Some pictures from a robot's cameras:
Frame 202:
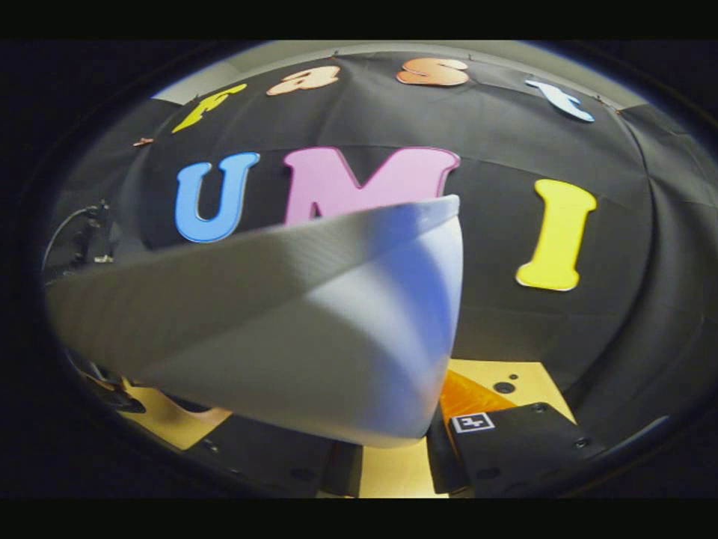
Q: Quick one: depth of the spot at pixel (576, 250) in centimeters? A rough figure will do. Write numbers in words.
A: thirty-one centimetres
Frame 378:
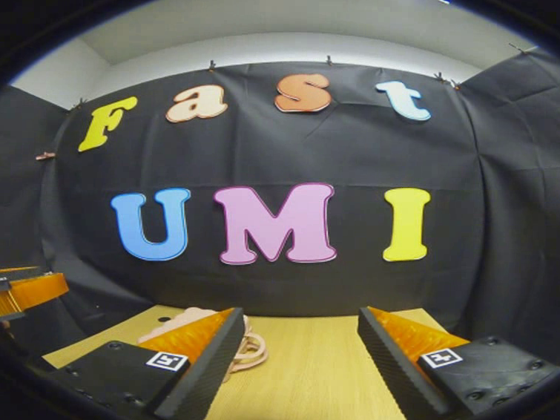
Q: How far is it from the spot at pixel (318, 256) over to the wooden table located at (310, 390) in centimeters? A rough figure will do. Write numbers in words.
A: forty-five centimetres
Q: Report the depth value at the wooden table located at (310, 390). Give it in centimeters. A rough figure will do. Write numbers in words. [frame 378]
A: thirty-two centimetres
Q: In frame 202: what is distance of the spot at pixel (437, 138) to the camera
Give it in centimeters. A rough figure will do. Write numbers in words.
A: thirty-five centimetres
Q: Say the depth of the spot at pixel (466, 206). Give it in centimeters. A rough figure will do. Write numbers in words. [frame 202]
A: thirty-seven centimetres
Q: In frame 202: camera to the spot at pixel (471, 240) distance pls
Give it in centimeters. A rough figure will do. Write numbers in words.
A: thirty-eight centimetres
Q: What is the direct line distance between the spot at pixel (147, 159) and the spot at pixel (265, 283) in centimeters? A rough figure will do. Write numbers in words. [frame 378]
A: sixty-six centimetres
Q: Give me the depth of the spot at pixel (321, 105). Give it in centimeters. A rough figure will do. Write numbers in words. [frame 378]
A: sixty-seven centimetres
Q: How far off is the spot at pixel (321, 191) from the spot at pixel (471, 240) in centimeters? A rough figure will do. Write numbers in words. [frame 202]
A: thirty-one centimetres
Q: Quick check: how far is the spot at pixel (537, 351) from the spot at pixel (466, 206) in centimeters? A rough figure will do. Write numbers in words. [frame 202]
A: forty-six centimetres
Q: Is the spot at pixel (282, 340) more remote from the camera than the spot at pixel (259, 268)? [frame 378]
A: no
